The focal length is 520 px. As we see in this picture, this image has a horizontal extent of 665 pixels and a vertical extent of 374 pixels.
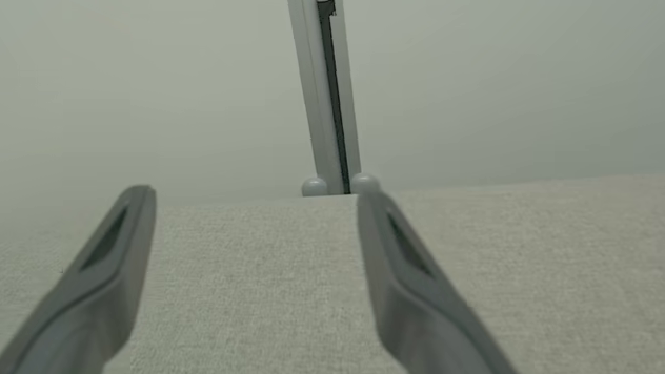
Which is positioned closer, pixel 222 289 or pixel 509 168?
pixel 222 289

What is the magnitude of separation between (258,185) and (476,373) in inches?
27.84

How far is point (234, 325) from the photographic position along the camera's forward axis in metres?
0.301

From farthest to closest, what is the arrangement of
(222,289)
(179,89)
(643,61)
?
(179,89) > (643,61) > (222,289)

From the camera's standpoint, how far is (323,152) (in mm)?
735

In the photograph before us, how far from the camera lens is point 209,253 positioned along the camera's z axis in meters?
0.379

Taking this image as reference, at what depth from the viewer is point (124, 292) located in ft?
0.263

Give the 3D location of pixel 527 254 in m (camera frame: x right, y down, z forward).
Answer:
(0.120, 0.042, 0.339)

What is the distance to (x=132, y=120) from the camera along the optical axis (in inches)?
28.82

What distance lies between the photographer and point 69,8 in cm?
66.2

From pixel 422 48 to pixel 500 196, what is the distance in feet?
0.972

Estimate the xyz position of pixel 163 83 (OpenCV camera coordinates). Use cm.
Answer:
(-23.9, -14.8, 70.3)

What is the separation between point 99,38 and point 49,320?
71.0 centimetres

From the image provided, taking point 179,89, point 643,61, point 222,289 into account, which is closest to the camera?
point 222,289

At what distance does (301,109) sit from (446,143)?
198mm

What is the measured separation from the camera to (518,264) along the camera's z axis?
0.329 meters

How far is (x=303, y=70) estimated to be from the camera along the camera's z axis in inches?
26.78

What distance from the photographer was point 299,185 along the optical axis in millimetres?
759

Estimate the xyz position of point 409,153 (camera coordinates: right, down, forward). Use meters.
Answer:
(0.103, -0.046, 0.722)

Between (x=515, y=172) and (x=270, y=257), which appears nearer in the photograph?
(x=270, y=257)

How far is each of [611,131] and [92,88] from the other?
69.9 centimetres

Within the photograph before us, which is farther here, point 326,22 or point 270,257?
point 326,22

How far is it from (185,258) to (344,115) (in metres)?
0.385
